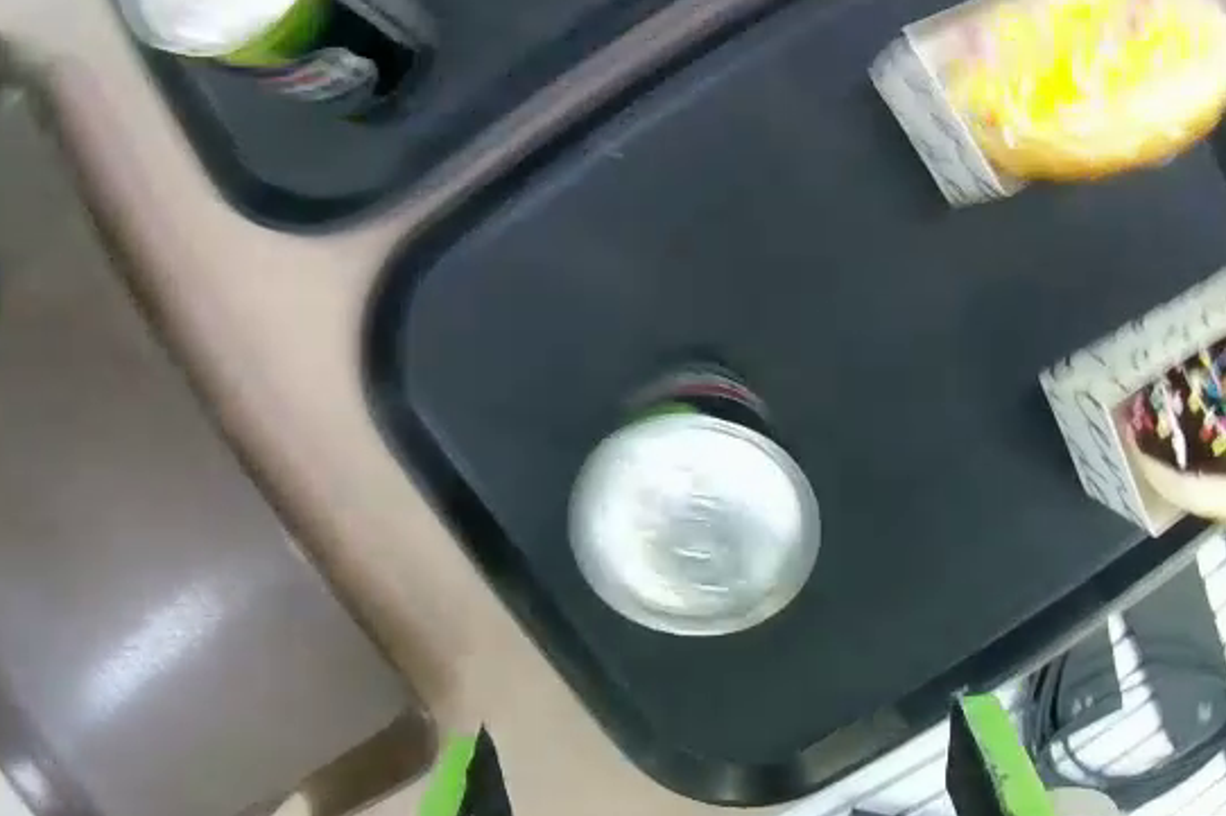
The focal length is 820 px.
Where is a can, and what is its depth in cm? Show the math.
Location: (695, 509)
Endpoints: (631, 422), (755, 624)
Apparent size = √((755 - 631)² + (624 - 422)²) = 237 px
Actual size ≈ 5.5 cm
Depth = focal length × actual size / apparent size = 820 × 5.5 / 237 = 19.0 cm
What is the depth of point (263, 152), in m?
0.263
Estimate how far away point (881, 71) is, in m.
0.257
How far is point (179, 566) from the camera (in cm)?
30.9
